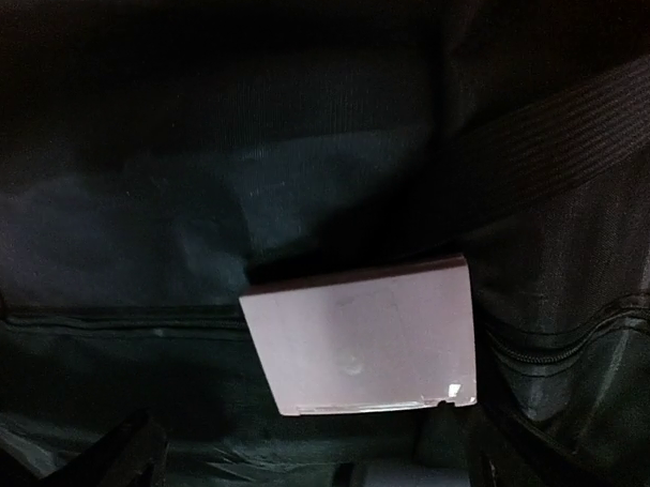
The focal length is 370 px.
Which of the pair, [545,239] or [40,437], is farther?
[40,437]

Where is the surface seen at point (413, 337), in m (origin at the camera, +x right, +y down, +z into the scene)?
(0.027, 0.028, 0.107)

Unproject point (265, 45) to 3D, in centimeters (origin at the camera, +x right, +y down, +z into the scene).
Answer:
(-1.6, -5.3, 8.8)

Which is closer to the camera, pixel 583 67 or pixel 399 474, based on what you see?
pixel 583 67

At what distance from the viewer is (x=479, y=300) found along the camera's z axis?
0.350 ft

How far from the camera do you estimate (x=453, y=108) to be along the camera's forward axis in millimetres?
86

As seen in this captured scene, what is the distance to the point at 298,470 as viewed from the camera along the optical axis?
157 mm

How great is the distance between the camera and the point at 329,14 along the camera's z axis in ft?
0.28

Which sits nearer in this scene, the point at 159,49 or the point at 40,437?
the point at 159,49

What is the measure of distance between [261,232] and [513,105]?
0.265ft

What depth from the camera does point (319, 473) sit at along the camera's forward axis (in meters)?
0.16

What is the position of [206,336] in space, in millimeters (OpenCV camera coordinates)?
(-44, 35, 129)

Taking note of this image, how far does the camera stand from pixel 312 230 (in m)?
0.11

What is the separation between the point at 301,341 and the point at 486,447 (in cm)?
6.7

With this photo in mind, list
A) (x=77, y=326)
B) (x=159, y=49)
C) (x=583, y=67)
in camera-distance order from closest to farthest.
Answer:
(x=583, y=67), (x=159, y=49), (x=77, y=326)

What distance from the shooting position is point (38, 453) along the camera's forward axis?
155 mm

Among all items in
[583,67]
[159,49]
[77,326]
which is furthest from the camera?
[77,326]

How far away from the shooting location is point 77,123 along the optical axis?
0.10 meters

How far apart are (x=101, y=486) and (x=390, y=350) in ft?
0.29

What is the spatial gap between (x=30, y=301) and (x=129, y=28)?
0.401ft

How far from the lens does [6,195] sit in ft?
0.33

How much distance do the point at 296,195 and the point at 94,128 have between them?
0.07 meters

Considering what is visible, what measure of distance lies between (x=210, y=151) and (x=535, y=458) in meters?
0.12
